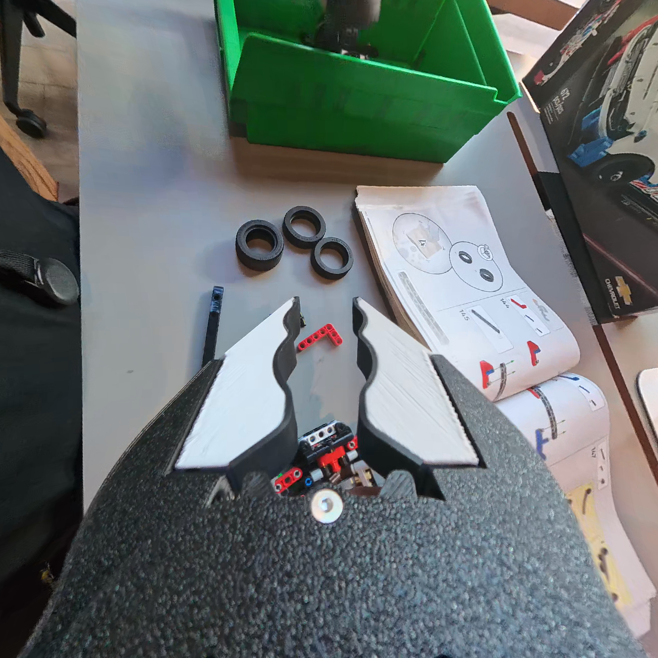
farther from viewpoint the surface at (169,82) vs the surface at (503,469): the surface at (169,82)
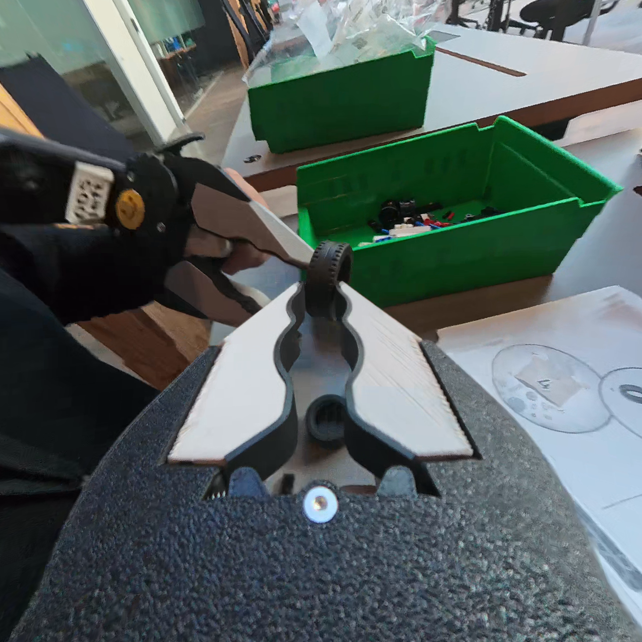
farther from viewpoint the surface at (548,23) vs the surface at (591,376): the surface at (548,23)
